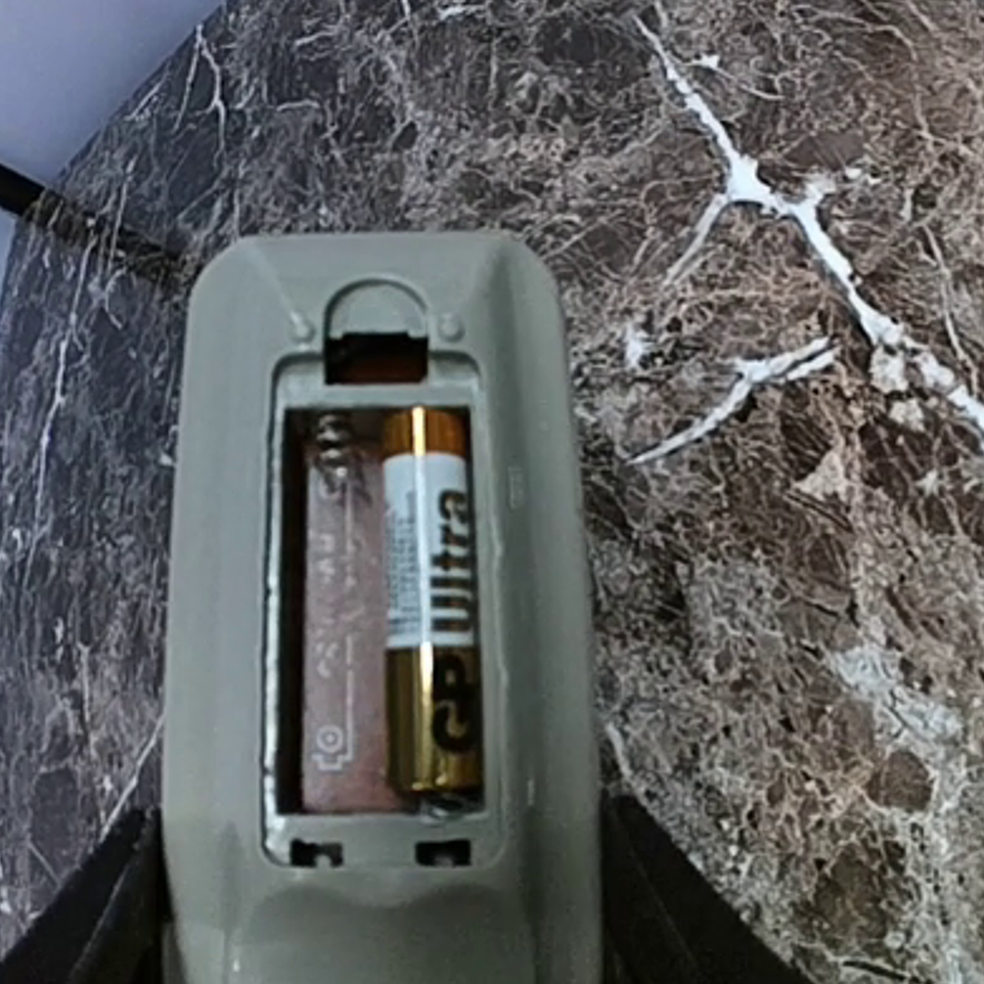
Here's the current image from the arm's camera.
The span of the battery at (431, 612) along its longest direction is four centimetres.
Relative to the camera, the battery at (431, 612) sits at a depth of nine centimetres.
